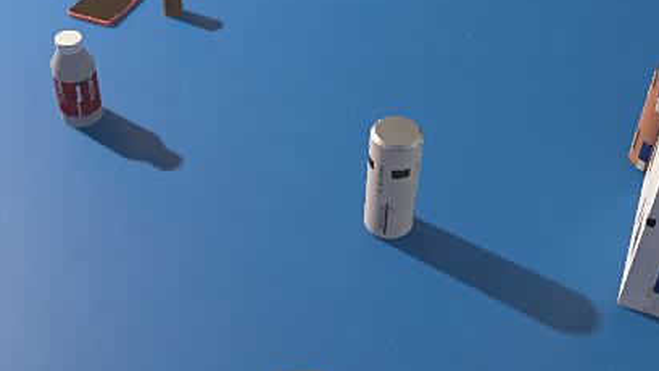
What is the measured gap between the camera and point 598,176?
109.6 cm

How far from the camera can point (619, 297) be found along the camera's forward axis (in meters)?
0.95

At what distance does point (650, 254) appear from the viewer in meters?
0.90

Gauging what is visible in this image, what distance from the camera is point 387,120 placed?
950mm

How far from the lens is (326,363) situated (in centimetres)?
89.6

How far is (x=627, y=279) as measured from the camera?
36.64 inches

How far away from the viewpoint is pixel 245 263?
984mm

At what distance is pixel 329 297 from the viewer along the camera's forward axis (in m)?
0.95
